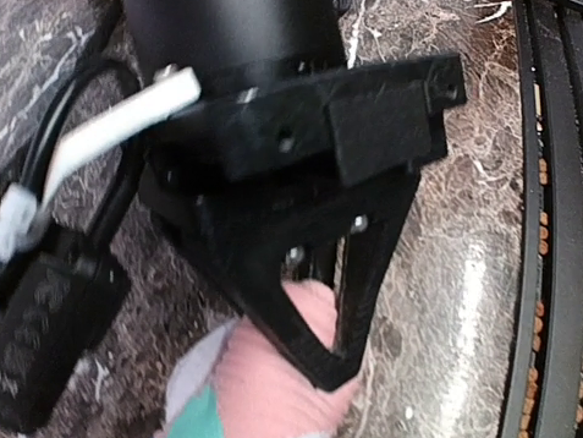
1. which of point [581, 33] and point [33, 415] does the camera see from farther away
point [581, 33]
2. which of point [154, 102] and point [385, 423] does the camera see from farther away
point [385, 423]
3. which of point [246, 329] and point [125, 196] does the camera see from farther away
point [246, 329]
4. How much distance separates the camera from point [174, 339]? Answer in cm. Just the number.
18.0
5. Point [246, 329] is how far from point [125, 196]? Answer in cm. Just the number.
5.8
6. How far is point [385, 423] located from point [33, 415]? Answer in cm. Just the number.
13.3
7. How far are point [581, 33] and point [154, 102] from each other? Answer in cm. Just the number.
35.4
